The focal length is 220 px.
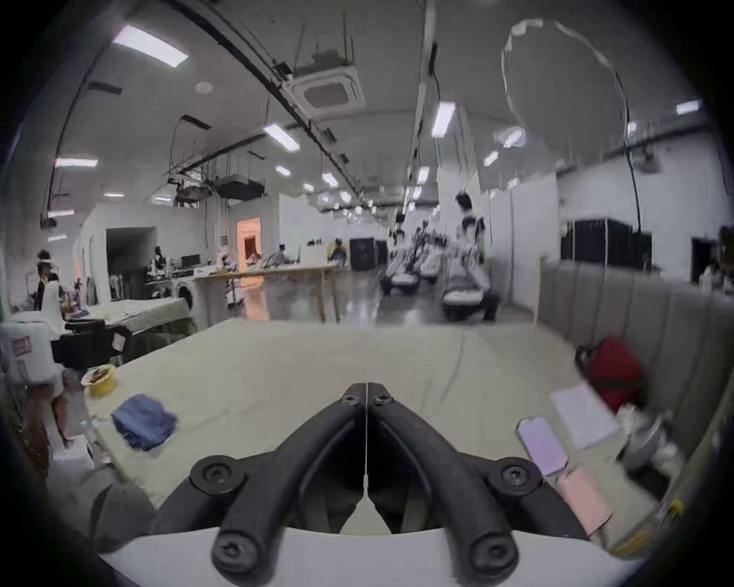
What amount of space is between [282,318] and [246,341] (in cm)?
232.3

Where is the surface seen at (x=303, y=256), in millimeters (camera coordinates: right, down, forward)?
(-665, -387, 2174)

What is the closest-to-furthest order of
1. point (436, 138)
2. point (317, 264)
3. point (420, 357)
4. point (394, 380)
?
1. point (394, 380)
2. point (420, 357)
3. point (317, 264)
4. point (436, 138)

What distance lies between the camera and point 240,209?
6.712m

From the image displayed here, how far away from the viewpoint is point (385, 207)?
8316mm

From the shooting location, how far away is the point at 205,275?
2.142 metres

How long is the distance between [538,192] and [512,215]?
701 millimetres

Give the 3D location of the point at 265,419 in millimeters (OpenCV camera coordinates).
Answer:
(-261, 323, 456)

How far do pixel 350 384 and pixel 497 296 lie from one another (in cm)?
233.5

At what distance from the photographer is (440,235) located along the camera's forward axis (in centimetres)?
230.7

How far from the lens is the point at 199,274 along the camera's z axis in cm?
216.4

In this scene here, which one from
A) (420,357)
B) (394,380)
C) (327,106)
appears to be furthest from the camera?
(327,106)

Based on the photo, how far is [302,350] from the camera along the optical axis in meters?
0.885

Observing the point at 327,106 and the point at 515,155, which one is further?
the point at 515,155

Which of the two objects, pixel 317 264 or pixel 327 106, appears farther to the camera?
pixel 327 106

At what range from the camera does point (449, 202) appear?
17.545 feet

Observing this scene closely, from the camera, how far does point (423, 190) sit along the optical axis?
770.5 cm

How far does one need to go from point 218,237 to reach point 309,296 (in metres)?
4.906

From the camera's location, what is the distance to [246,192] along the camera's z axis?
5954mm

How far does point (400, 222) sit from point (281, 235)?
460.7 centimetres

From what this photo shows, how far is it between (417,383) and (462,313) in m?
2.004

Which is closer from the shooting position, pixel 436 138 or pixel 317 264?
pixel 317 264

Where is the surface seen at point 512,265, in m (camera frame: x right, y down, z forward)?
(2.259, -0.445, 2.861)
